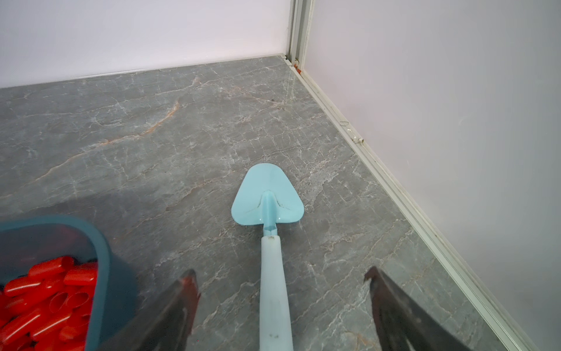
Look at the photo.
Range to the spot at pixel <382, 225>? Write numbers in words. Answer: twenty-two centimetres
What's the distance to the spot at pixel <287, 275> from the camera position? Write numbers in words. Answer: eighteen centimetres
From the camera, how far is the spot at pixel <454, 142>? Write numbers in words. Answer: twenty-two centimetres
how far away is the spot at pixel <210, 41> from the camera in this shot
Write numbers in words. Answer: thirty-seven centimetres
Checking: how far is the spot at pixel <294, 54> from my camera right now? Write numbers in words. Answer: forty-four centimetres
Using depth, how far is the spot at pixel <382, 225> from the spot at pixel <294, 54>? Write numbers in words. Answer: thirty-eight centimetres
